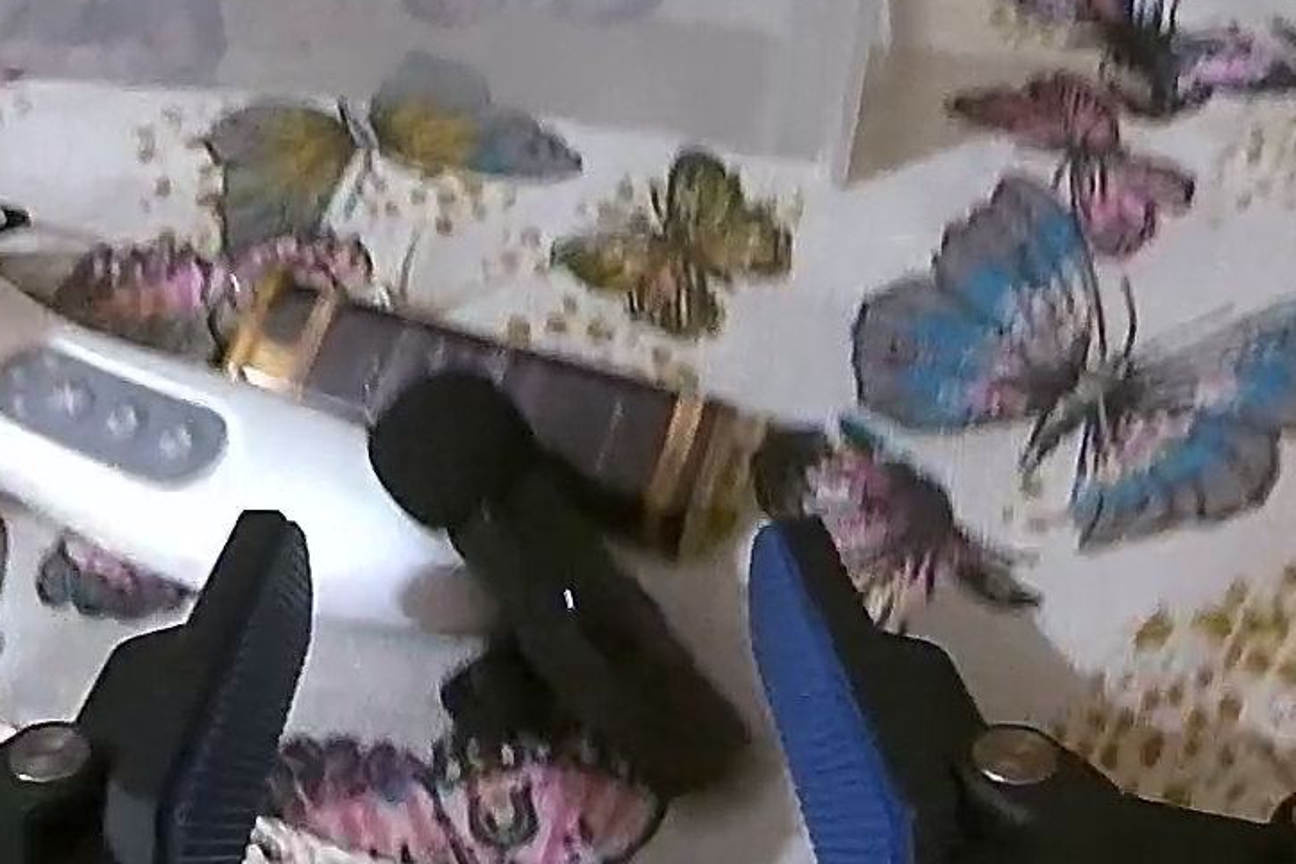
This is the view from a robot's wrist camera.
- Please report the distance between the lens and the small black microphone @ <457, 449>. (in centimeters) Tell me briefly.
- The distance between the lens and the small black microphone @ <457, 449> is 13.3 cm.
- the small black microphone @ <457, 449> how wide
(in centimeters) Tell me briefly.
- Side to side, the width of the small black microphone @ <457, 449> is about 1.5 cm.
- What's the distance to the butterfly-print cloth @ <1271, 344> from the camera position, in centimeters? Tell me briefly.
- The estimated depth of the butterfly-print cloth @ <1271, 344> from the camera is 15.3 cm.
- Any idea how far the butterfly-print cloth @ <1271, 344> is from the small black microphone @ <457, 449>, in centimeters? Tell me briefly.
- Between the butterfly-print cloth @ <1271, 344> and the small black microphone @ <457, 449>, the distance is 13.4 cm.
